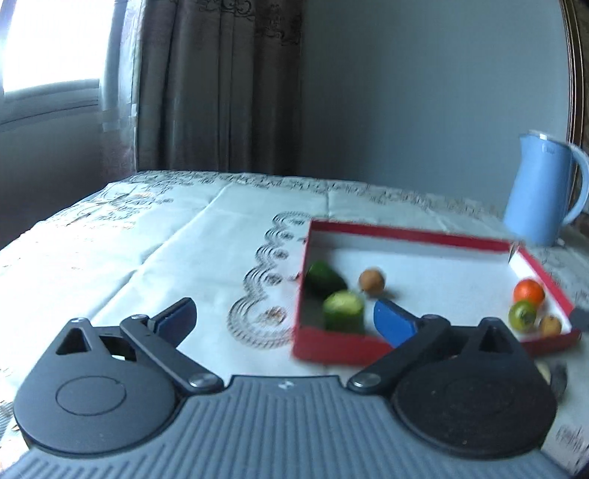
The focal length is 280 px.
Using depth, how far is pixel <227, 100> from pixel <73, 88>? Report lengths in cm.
I'd say 51.4 cm.
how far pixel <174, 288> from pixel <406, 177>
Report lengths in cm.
About 112.9 cm apart.
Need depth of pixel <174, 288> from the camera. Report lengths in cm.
Close to 24.6 cm.
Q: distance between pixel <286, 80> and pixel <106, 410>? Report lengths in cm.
134.8 cm
